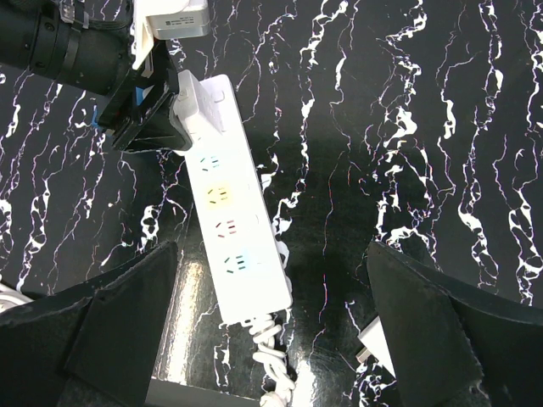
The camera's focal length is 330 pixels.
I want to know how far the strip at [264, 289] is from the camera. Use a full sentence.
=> The range from the camera to the strip at [264, 289] is 36 cm.
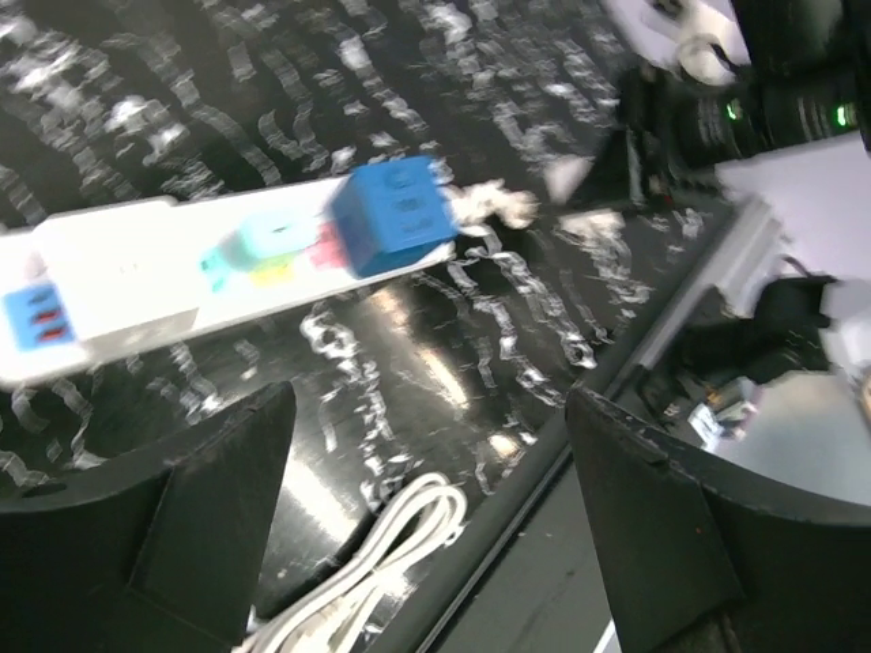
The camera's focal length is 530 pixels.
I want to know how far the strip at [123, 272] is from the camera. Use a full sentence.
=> The range from the camera to the strip at [123, 272] is 26 cm.
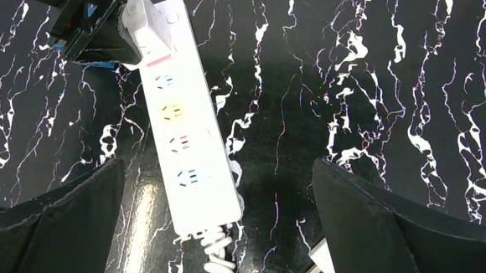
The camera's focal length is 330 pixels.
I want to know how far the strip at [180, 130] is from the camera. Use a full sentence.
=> The range from the camera to the strip at [180, 130] is 40 cm.
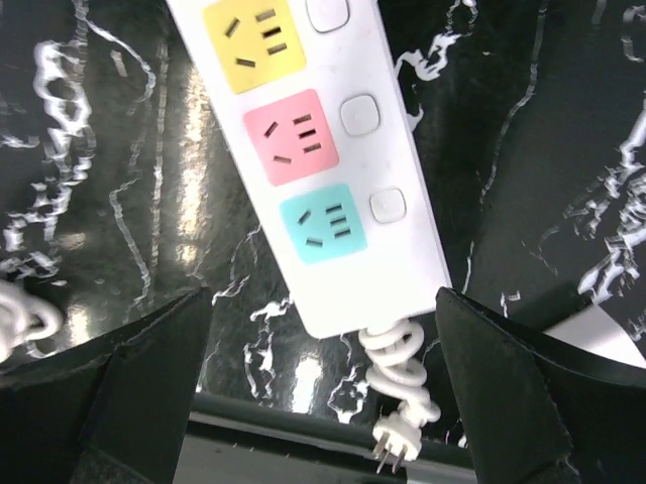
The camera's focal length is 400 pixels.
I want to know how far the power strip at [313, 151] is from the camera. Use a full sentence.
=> The range from the camera to the power strip at [313, 151] is 17 cm.
